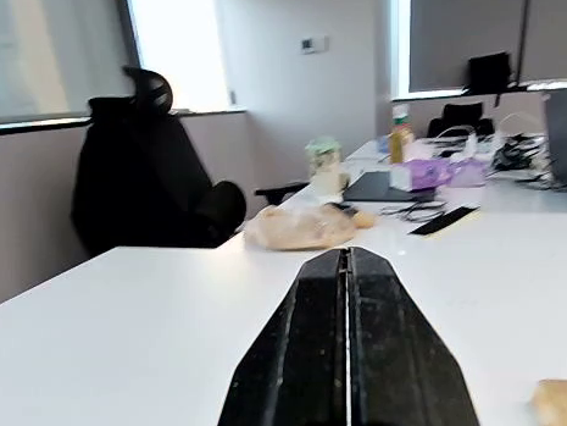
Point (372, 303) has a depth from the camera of 7 centimetres.
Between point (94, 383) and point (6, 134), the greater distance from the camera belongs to point (6, 134).
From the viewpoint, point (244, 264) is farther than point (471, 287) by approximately 15 centimetres.
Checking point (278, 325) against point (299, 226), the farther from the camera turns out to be point (299, 226).
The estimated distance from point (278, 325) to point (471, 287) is 46 centimetres.
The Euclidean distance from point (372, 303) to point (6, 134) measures 145 centimetres.
